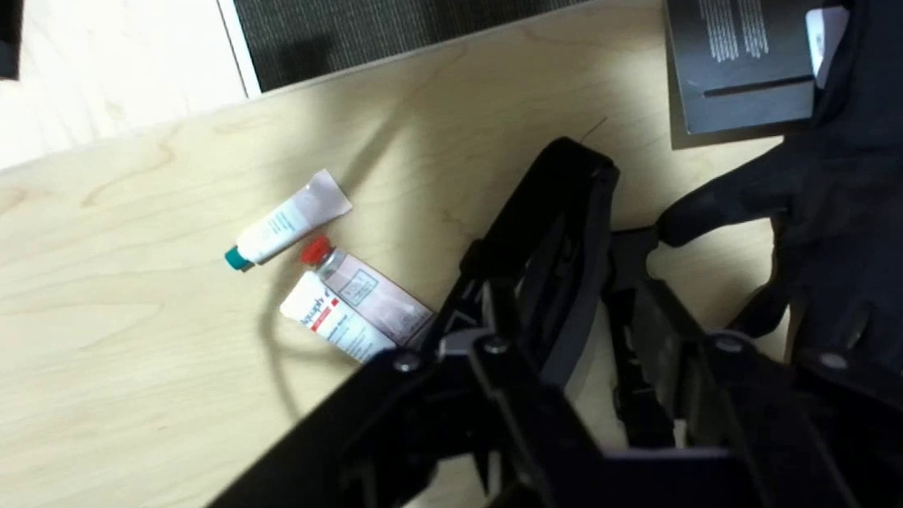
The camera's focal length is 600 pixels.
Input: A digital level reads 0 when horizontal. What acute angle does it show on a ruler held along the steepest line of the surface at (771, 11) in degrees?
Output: 15°
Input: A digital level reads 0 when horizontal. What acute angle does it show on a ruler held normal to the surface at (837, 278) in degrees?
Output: 35°
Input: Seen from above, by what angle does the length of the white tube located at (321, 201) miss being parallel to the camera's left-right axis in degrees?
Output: 32°
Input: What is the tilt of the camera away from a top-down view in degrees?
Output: 14°
